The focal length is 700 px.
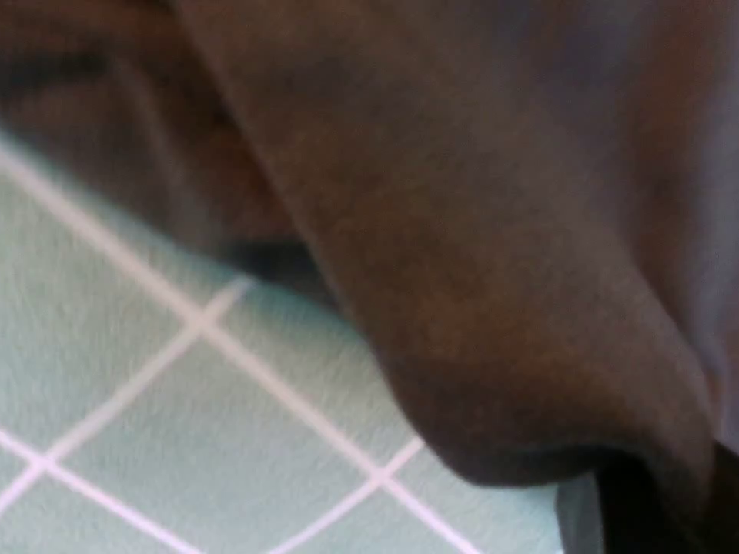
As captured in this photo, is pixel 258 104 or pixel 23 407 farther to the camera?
pixel 23 407

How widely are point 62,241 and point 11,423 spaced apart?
0.036 m

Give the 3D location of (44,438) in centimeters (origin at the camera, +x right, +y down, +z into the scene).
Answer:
(-5.6, 2.8, 12.1)

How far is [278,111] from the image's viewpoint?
9.1 cm

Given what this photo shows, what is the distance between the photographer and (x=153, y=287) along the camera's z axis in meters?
0.110

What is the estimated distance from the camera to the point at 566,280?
103 millimetres

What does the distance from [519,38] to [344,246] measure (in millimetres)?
37

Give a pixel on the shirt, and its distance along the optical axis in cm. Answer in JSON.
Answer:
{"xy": [518, 346], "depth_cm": 9.8}

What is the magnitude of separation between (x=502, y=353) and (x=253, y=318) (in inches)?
1.64

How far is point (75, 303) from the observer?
4.32 inches

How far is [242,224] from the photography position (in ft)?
0.326

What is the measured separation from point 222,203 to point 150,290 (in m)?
0.022

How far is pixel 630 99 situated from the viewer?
4.14 inches

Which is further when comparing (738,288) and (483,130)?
(738,288)

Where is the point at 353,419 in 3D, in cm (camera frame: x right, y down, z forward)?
(-0.3, 2.6, 12.7)

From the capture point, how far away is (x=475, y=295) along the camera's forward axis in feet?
0.326

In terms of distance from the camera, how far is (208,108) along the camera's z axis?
9.4 centimetres
